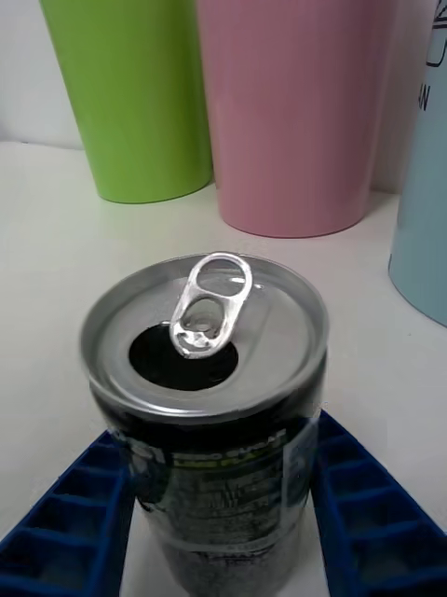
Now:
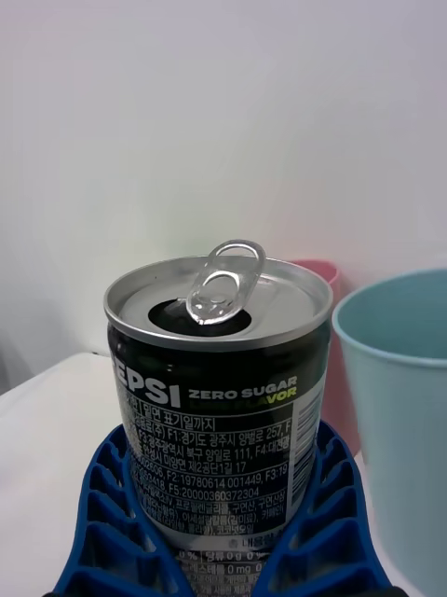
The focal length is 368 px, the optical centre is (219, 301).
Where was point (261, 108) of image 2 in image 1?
out of view
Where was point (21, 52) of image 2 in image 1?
out of view
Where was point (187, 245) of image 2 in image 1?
out of view
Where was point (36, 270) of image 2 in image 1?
out of view
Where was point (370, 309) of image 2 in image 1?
out of view
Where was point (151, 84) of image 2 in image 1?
out of view
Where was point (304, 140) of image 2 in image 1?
out of view
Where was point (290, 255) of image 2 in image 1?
out of view
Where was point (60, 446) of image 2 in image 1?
out of view
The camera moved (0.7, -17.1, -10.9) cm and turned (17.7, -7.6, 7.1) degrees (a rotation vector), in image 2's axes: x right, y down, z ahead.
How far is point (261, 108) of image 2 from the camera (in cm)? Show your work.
In image 1: out of view, so can't triangulate
Depth ≈ 43.3 cm
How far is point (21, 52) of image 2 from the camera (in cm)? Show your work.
In image 1: out of view, so can't triangulate
Depth ≈ 65.3 cm
